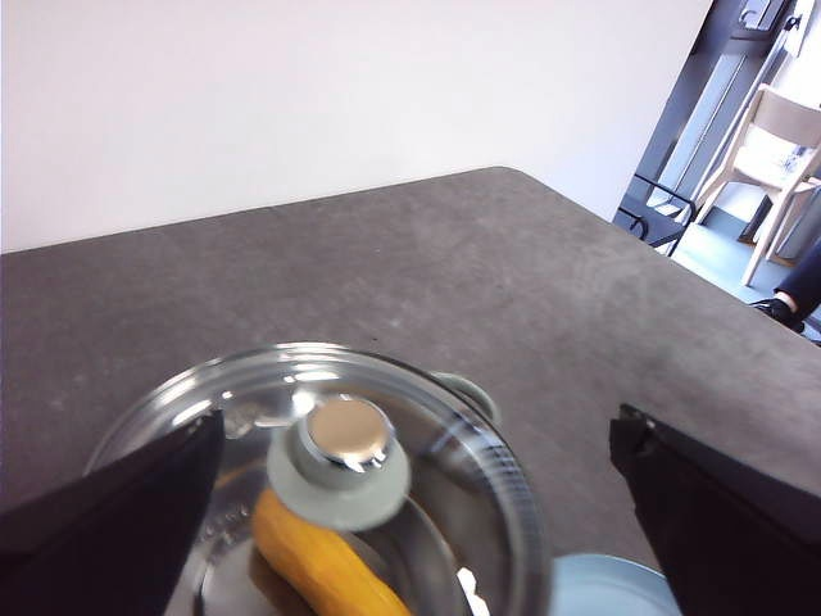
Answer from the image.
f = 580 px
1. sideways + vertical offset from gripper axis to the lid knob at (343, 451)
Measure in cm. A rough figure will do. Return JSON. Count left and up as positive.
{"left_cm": 4, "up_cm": -8}
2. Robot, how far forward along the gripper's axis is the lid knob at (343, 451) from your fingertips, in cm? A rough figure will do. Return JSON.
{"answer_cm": 11}
